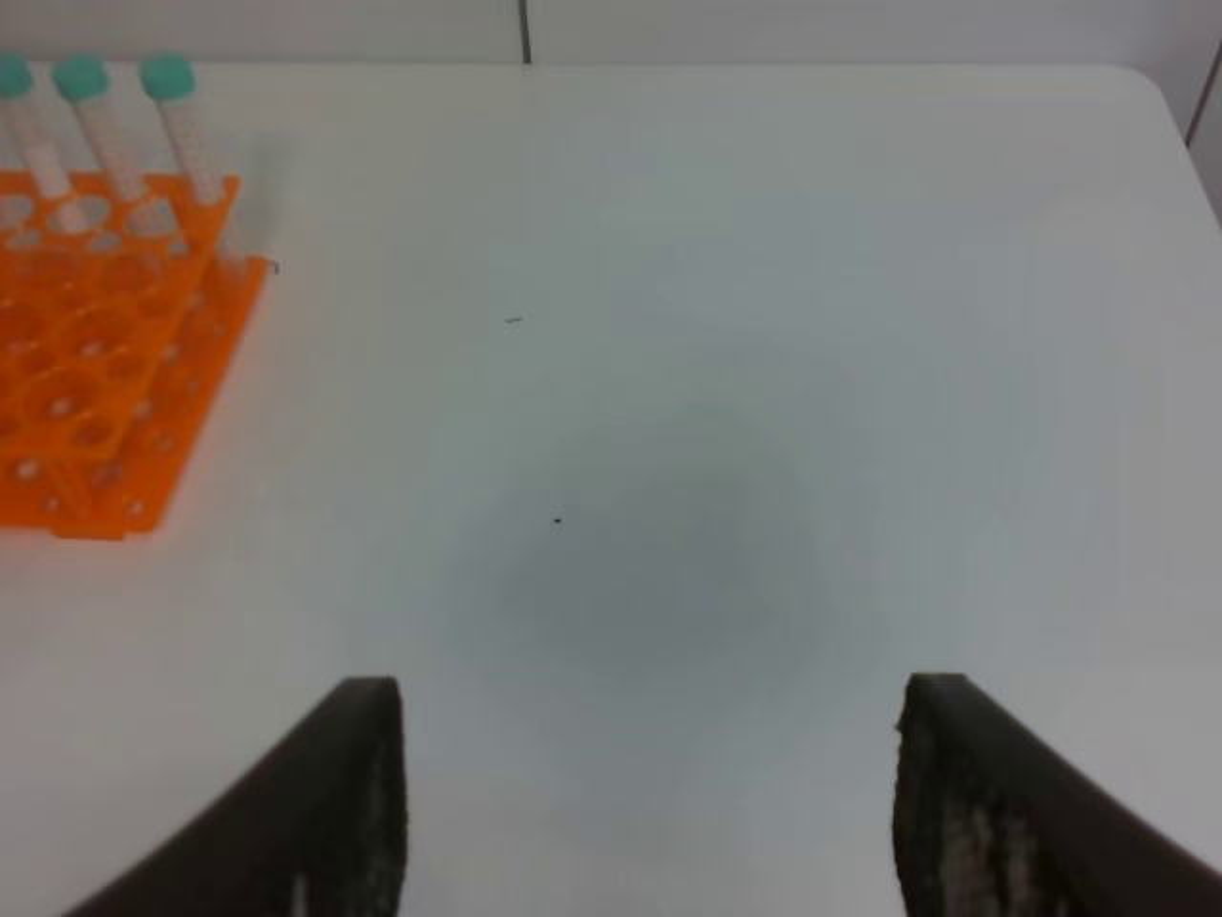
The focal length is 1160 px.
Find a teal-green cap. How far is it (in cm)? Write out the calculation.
Position in the image: (167, 77)
Edge pixels: (140, 78), (193, 78)
Apparent size = 193 - 140 = 53 px
Actual size ≈ 2.0 cm
Distance = focal length · actual size / apparent size = 1160 · 2.0 / 53 = 43.8 cm
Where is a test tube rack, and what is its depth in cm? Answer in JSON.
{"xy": [121, 323], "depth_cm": 46.0}
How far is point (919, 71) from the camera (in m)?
0.671
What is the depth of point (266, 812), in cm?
8.9
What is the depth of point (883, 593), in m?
0.438
